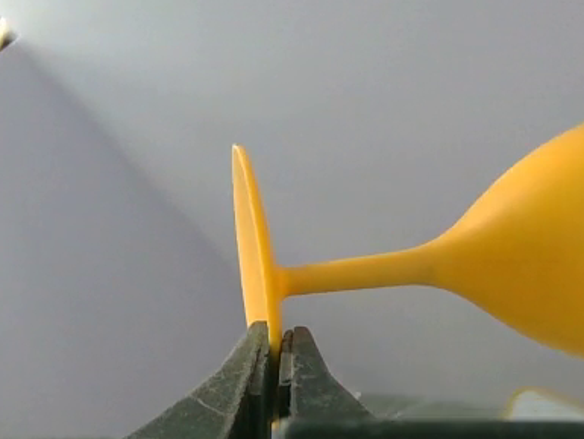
* **point (560, 8) depth value (metres):** 0.453
* **point (155, 248) depth value (metres):** 1.036
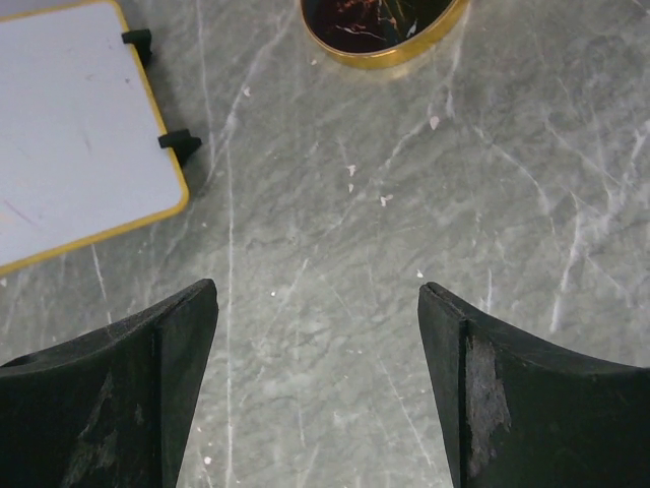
* **point (28, 227) depth value (metres):** 0.357
* **point (437, 74) depth value (metres):** 0.325
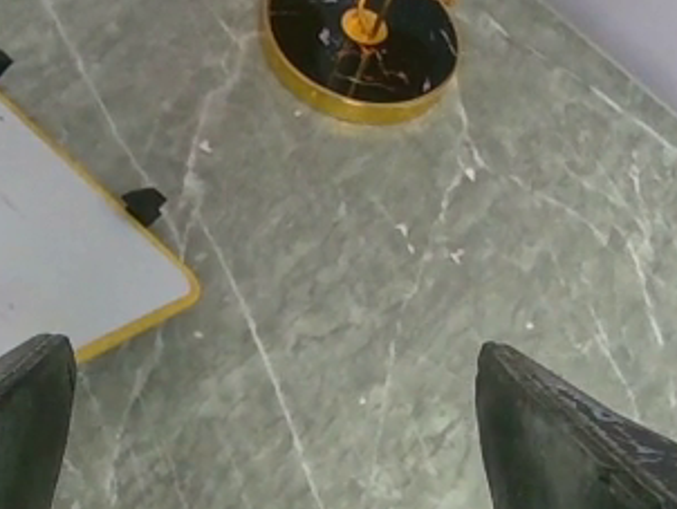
* **point (371, 469) depth value (metres):** 0.521
* **point (427, 57) depth value (metres):** 0.670
